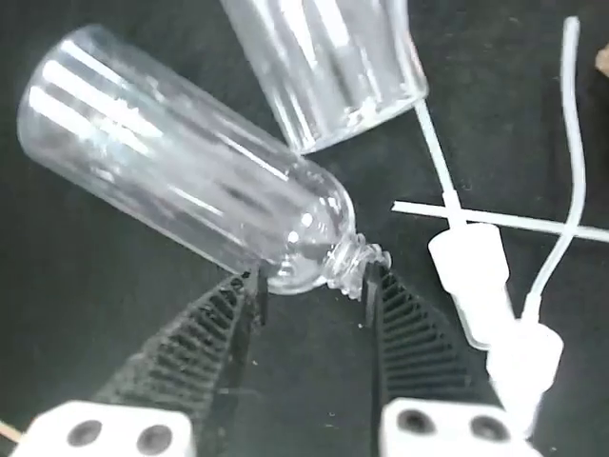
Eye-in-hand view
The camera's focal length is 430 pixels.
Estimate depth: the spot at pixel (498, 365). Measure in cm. 16.5
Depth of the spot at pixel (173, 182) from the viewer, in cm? 13.2
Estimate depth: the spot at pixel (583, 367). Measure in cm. 17.8
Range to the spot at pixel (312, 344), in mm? 175
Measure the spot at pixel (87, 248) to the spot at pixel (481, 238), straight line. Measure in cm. 14.4
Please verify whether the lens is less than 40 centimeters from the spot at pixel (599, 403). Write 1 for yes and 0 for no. 1
